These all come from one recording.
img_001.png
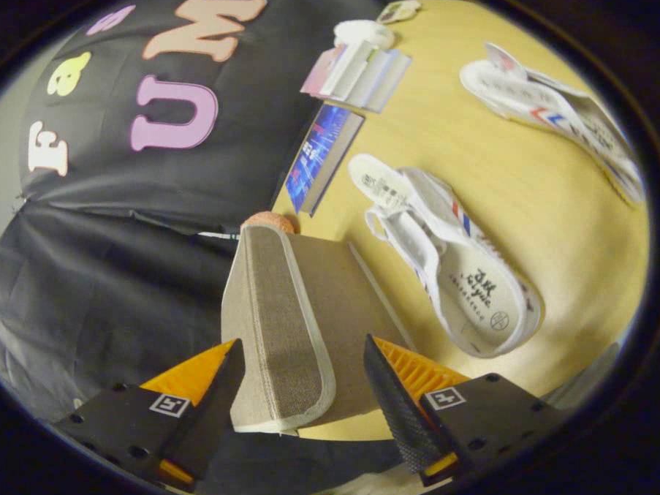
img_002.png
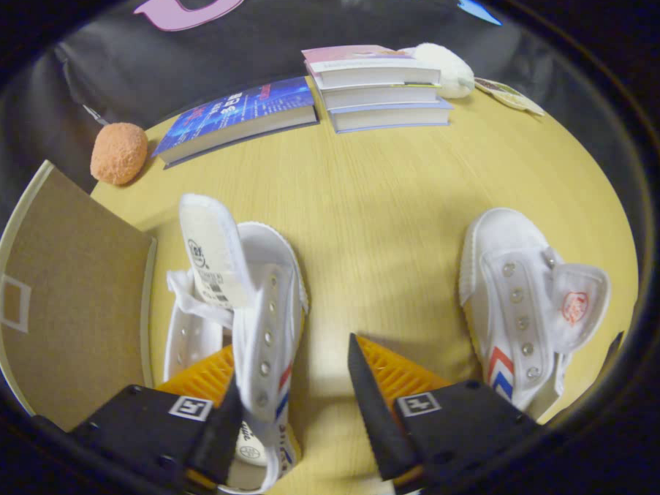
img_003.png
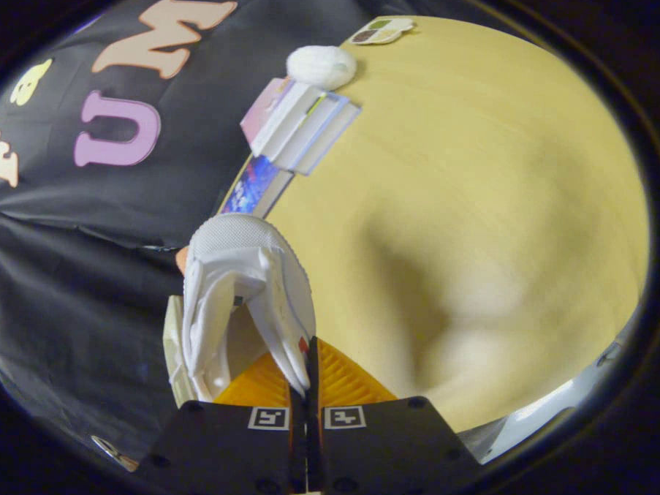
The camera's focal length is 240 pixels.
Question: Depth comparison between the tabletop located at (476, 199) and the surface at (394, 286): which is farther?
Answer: The surface at (394, 286) is more distant.

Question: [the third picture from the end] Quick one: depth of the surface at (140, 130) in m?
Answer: About 0.549 metres from the camera.

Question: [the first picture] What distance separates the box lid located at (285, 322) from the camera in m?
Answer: Roughly 0.191 metres.

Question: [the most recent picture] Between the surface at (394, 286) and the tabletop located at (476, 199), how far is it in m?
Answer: About 0.137 metres apart.

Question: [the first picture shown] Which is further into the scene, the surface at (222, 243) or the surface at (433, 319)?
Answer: The surface at (222, 243), I'd say.

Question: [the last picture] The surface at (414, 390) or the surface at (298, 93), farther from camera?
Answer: The surface at (298, 93) is farther.

